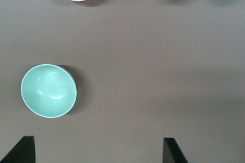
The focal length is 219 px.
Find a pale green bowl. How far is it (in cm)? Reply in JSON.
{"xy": [48, 91], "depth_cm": 57.8}
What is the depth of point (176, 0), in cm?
52.0
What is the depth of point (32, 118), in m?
0.598
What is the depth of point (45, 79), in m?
0.570
